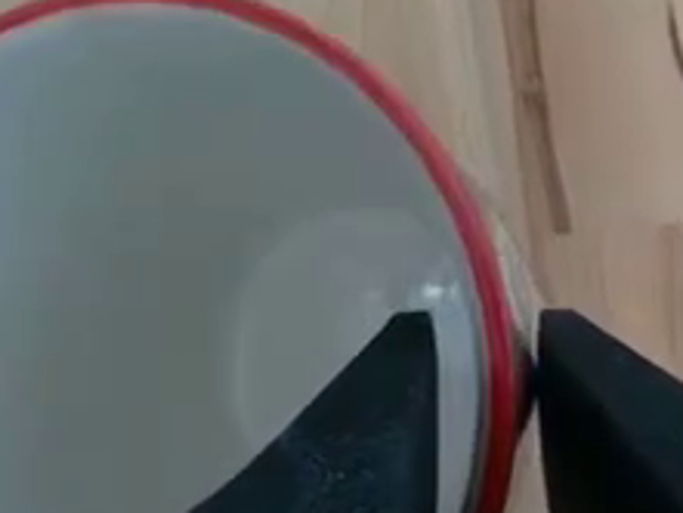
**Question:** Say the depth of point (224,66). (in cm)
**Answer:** From the viewpoint of this photo, point (224,66) is 12.0 cm away.

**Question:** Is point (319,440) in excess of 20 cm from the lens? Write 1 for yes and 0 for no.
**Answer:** 0

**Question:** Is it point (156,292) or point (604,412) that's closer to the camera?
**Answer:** Comparing point (156,292) with point (604,412), the nearer to the camera is point (604,412).

